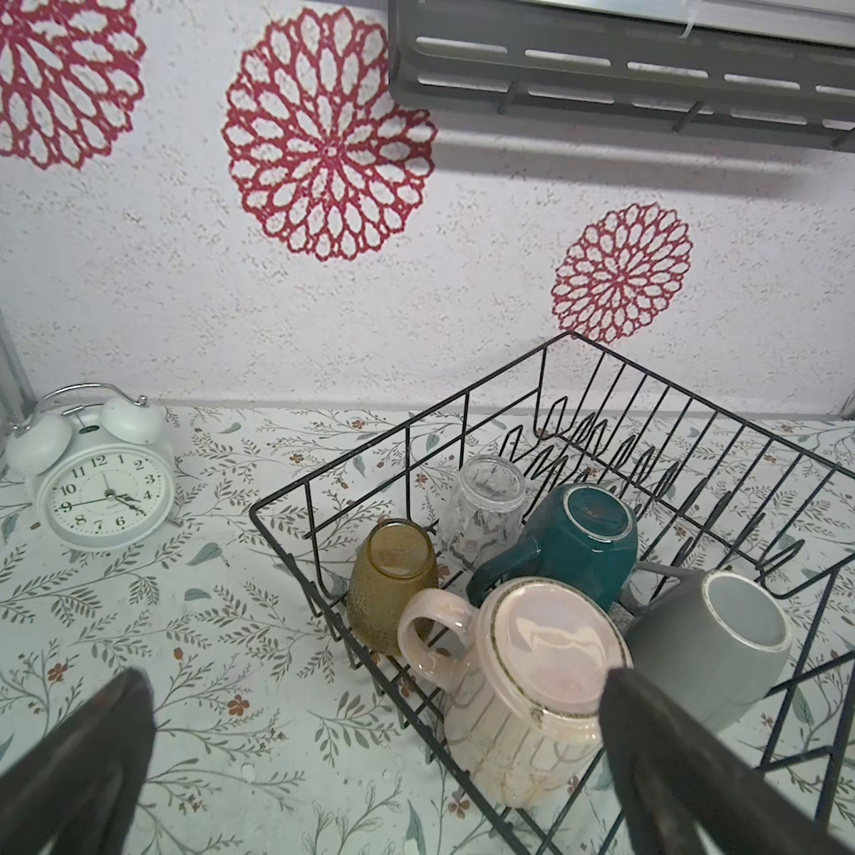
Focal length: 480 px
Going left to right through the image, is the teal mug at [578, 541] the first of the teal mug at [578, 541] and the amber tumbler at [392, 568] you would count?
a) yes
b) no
b)
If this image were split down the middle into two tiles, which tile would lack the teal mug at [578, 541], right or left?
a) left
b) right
a)
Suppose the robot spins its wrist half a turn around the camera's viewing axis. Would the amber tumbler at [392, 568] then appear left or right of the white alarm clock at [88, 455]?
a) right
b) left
b)
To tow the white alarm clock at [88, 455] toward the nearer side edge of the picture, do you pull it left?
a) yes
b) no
a)
